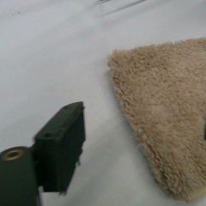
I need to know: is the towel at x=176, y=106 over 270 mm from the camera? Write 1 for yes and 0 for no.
0
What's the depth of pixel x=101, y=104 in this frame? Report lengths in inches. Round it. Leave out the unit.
6
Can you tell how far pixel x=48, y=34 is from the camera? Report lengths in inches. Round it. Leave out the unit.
8
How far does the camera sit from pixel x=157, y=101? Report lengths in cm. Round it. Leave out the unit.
15
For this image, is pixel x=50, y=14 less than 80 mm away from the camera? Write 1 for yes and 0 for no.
0
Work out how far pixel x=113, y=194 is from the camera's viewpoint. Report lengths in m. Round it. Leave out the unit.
0.13
